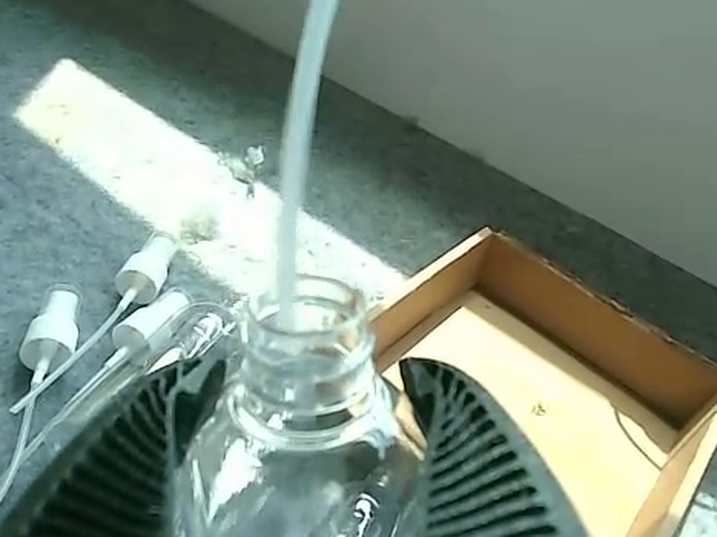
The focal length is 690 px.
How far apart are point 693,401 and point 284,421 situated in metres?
0.330

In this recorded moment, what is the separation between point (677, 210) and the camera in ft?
1.607

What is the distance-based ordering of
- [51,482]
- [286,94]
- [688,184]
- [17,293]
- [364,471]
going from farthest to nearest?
[286,94], [688,184], [17,293], [364,471], [51,482]

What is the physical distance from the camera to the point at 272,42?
2.059ft

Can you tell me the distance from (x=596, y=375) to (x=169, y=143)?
313 millimetres

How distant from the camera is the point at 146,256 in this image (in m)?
0.362

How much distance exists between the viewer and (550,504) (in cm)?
8.8

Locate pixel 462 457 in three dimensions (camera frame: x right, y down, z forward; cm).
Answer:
(1.4, 2.6, 9.8)

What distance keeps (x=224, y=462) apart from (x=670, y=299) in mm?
429

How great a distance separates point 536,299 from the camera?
41.1cm

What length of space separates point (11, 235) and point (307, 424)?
1.071 feet

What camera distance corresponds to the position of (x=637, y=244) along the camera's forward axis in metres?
0.516

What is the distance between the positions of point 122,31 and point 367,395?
56.5cm

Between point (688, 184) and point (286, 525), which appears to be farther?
point (688, 184)

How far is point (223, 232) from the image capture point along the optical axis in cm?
41.8

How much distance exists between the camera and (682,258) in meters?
0.502

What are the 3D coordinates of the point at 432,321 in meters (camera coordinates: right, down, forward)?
(0.042, 0.030, 0.394)

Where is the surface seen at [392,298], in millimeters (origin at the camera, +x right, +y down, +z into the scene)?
(17, 15, 344)

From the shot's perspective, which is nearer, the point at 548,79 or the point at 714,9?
the point at 714,9

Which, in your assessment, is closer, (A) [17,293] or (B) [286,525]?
(B) [286,525]

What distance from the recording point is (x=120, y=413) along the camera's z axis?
0.100m

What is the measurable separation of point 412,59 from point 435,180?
11.0cm

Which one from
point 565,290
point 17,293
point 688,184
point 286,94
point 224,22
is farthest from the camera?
point 224,22
